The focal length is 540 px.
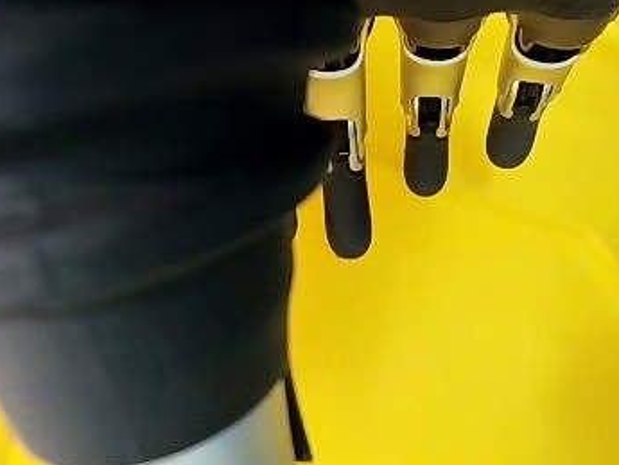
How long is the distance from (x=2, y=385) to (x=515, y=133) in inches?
5.46

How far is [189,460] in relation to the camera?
0.217 feet

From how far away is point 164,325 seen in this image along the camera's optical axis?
58 millimetres

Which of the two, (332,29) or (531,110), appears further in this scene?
(531,110)

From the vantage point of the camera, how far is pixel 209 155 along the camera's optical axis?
0.054 m

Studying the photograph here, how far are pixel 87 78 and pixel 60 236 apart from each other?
1.4cm

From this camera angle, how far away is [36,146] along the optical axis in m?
0.049

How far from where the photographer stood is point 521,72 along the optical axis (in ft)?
0.427

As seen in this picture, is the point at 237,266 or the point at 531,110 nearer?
the point at 237,266

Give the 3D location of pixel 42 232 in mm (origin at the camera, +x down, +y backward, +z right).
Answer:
(0, -52, -23)

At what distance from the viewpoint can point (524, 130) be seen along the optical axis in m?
0.154

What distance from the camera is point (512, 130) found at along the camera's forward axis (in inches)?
6.08

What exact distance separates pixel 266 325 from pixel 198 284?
0.011m

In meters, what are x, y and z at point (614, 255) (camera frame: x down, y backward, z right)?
(0.011, -0.222, 0.133)

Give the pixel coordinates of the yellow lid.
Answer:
[553,342]

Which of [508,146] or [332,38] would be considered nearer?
[332,38]

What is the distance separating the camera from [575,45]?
0.365 ft
